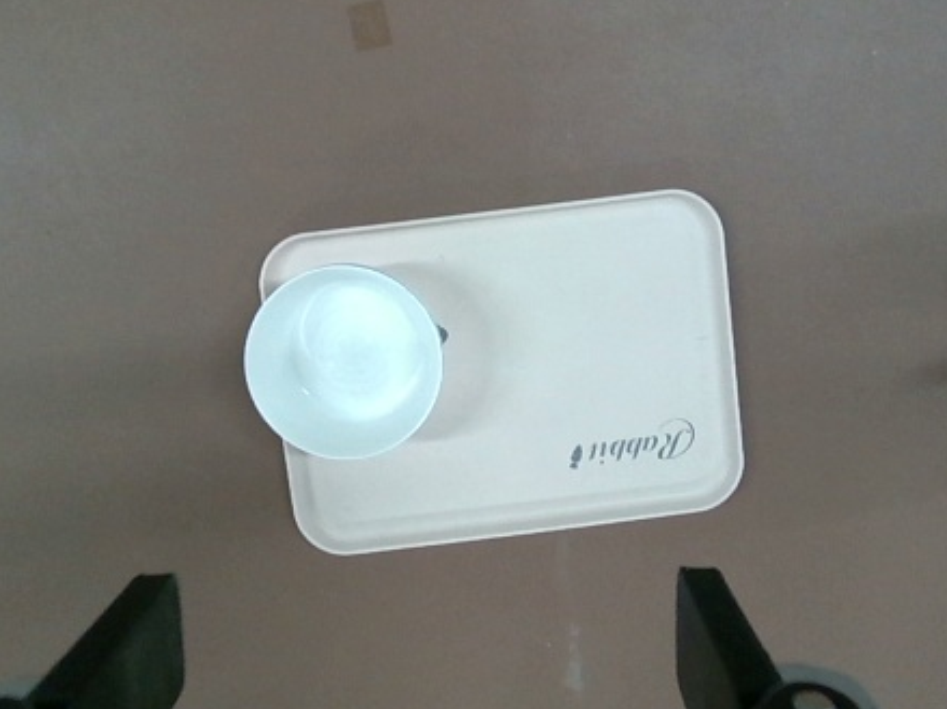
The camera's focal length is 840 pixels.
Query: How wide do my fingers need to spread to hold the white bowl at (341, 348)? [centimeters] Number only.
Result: 11.8
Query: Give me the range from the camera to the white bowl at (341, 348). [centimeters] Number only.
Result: 54.5
